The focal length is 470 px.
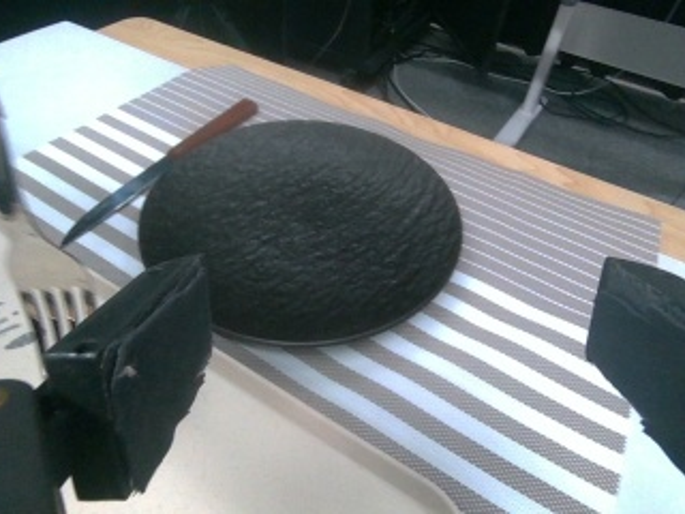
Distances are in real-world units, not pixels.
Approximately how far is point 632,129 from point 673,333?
1.91 m

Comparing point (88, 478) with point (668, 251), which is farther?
point (668, 251)

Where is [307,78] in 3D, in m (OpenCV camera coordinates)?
(-0.039, -0.198, 0.515)

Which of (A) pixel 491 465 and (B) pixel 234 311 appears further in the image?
(B) pixel 234 311

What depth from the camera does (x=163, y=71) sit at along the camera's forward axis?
1.535 ft

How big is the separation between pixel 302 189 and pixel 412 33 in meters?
1.83

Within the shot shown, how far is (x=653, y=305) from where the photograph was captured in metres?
0.07

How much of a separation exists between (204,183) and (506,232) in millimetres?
221

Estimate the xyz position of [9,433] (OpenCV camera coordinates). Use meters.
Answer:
(-0.039, 0.021, 0.055)

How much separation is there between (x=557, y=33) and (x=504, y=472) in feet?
5.08

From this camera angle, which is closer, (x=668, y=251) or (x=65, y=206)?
(x=65, y=206)

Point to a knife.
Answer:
[161, 168]

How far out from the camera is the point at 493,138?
5.083ft

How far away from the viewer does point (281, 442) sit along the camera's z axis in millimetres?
225

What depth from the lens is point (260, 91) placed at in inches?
17.92

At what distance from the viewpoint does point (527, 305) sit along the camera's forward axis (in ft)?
0.96

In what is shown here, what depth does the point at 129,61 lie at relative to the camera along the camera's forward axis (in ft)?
1.57

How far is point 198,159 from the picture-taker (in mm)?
341
